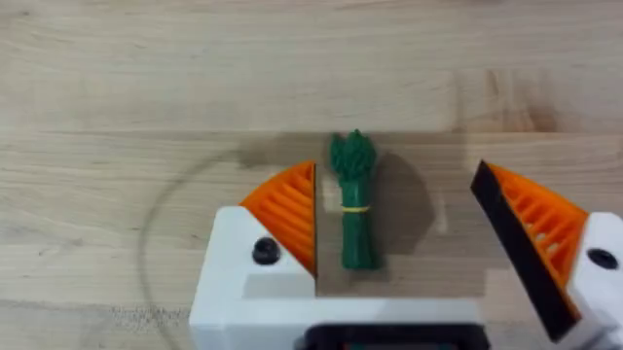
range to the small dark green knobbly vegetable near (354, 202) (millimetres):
179
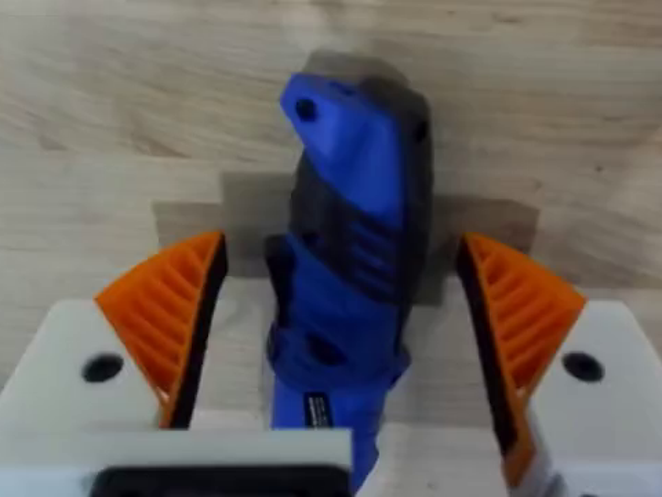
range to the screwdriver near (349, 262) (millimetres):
166
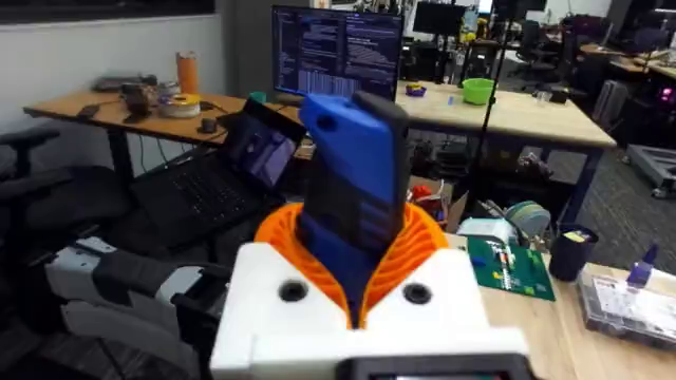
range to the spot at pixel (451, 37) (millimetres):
5671
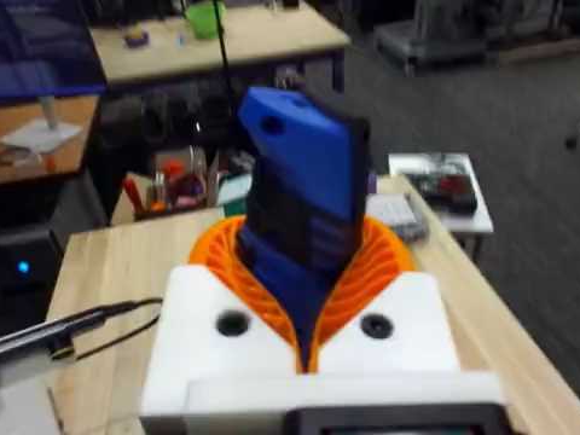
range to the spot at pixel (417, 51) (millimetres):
4561
